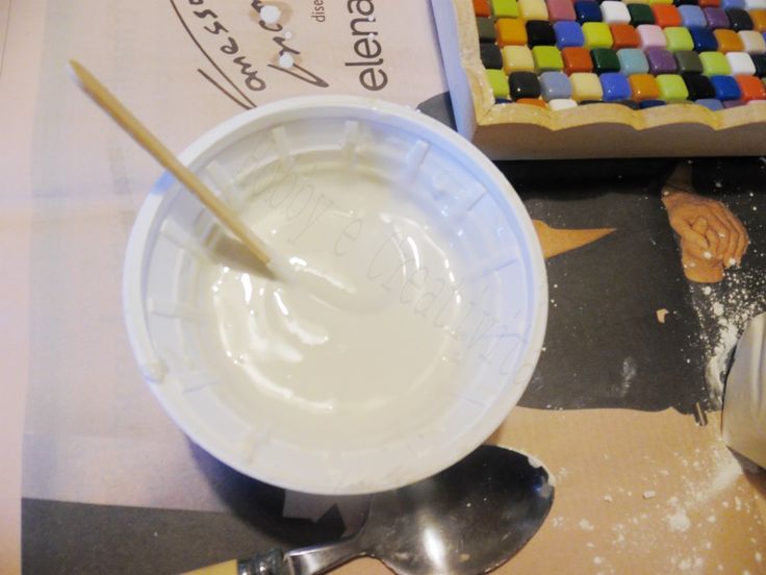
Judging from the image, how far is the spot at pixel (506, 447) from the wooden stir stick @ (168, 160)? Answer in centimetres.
12.5 cm
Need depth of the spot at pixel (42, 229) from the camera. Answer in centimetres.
26.5 cm
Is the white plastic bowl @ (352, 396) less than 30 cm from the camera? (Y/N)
Y
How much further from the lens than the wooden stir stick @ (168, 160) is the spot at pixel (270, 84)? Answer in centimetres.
7.1 cm
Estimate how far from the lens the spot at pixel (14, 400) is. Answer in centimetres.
24.8 cm
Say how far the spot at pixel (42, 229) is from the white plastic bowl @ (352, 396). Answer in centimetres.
10.8 cm
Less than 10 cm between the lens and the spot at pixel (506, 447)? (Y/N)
N
